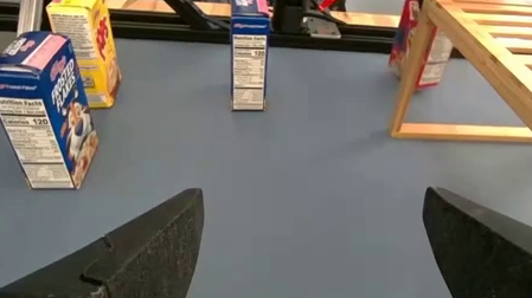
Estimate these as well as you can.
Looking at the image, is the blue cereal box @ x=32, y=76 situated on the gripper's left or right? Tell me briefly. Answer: My answer: left.
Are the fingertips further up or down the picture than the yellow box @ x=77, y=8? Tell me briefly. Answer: In the picture, the fingertips appear further down.
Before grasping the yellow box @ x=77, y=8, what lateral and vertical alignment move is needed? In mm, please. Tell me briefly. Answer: Roughly 219 mm left and 46 mm up.
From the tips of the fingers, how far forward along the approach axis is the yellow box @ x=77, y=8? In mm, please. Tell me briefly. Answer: 308 mm from the fingertips.
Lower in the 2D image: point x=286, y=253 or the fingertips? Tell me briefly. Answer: In the 2D image, point x=286, y=253 appears lower than the fingertips.
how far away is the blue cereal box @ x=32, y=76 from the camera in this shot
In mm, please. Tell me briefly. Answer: Its depth is about 282 mm.
